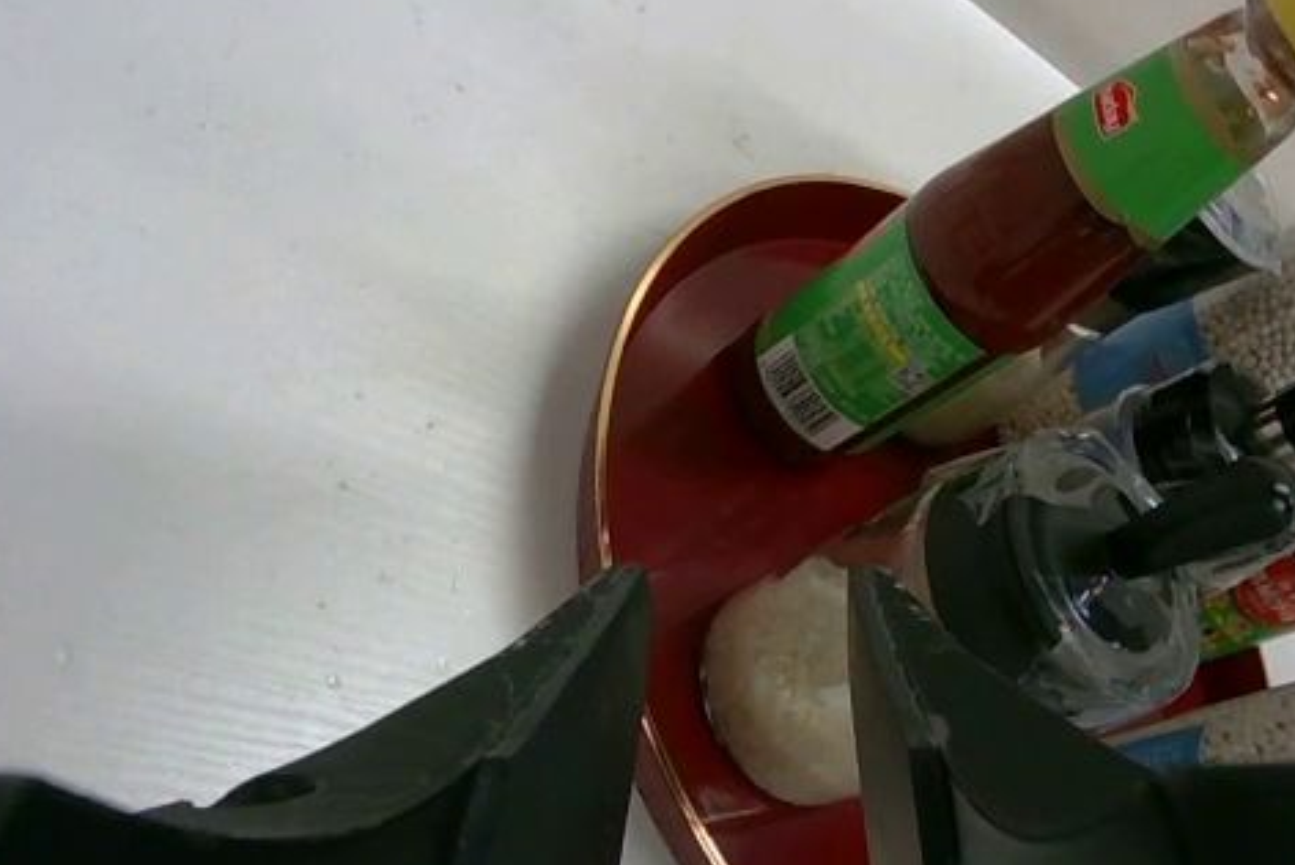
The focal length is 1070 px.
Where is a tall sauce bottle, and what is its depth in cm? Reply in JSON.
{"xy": [1022, 234], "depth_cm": 25.6}
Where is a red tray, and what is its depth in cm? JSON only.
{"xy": [684, 498], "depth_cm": 30.4}
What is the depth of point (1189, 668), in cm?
22.6
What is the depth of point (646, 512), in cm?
29.4
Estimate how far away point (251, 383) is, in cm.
24.2
